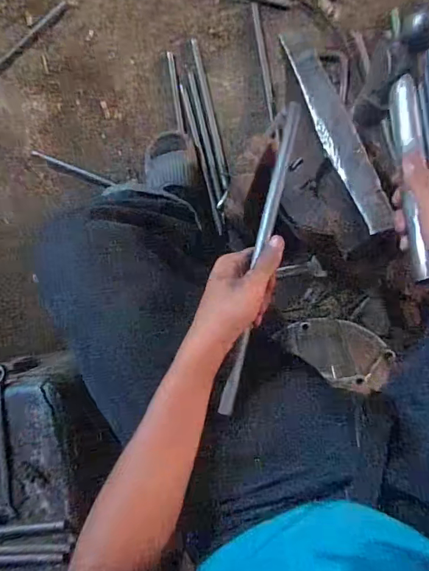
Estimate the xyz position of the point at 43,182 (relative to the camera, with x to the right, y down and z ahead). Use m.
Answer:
(-0.388, -0.235, 0.994)

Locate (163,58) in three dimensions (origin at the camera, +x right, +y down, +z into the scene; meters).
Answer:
(-0.111, -0.495, 0.955)

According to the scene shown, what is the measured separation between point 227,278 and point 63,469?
0.379 metres

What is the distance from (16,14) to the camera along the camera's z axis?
100.9 centimetres

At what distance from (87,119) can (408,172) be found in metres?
0.797

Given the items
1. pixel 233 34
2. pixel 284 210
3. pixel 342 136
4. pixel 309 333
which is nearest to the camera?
pixel 342 136

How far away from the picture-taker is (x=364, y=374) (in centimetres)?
74.8

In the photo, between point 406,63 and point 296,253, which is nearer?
point 406,63

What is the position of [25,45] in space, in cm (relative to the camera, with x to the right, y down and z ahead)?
(-43.4, -55.2, 100.7)

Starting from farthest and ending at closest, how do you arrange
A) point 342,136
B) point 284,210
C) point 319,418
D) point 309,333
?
point 309,333 > point 284,210 > point 342,136 > point 319,418

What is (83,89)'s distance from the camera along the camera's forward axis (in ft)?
3.269

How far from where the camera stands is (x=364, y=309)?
0.888m

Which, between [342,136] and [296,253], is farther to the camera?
[296,253]

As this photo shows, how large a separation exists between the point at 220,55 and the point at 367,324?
2.141 ft

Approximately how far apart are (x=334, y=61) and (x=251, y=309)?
718mm

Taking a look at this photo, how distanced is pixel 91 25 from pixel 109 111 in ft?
0.636

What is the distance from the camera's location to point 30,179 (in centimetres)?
100.4

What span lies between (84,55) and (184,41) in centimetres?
23.4

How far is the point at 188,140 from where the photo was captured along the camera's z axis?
914 millimetres

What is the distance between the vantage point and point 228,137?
937mm

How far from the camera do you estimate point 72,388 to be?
59.7 cm

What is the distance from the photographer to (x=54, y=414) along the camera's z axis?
0.592 m

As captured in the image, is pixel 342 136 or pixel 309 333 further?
pixel 309 333
